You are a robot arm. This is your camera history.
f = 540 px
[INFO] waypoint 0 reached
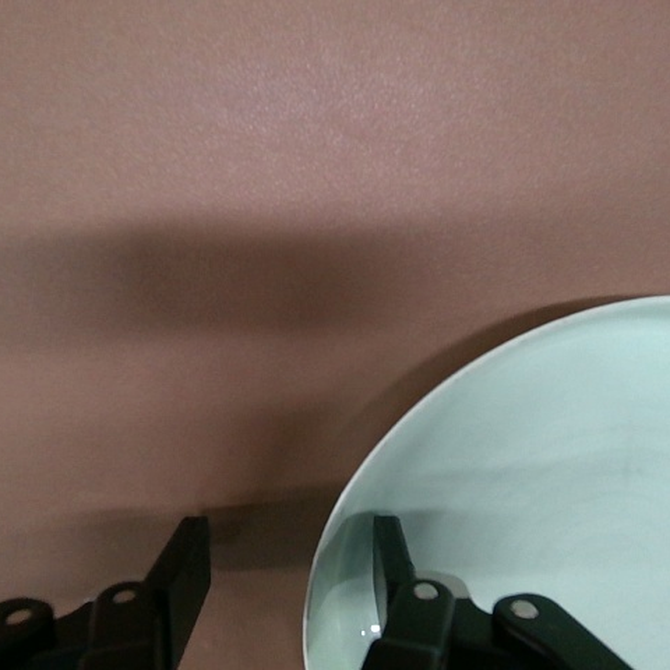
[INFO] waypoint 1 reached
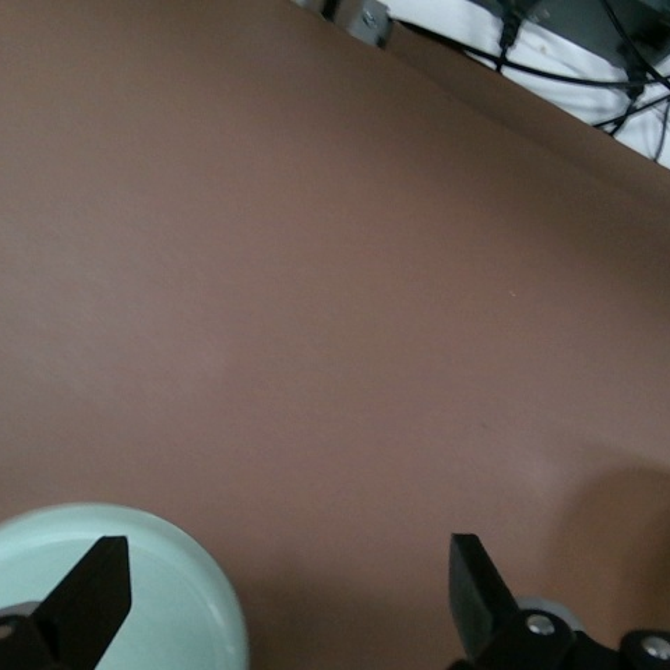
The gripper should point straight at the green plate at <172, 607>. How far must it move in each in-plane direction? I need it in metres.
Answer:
left: 0.070 metres / down: 0.091 metres
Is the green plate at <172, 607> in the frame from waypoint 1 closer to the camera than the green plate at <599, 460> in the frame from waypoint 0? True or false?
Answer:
false
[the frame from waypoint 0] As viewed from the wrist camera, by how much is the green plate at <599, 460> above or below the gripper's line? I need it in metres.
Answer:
up: 0.031 metres
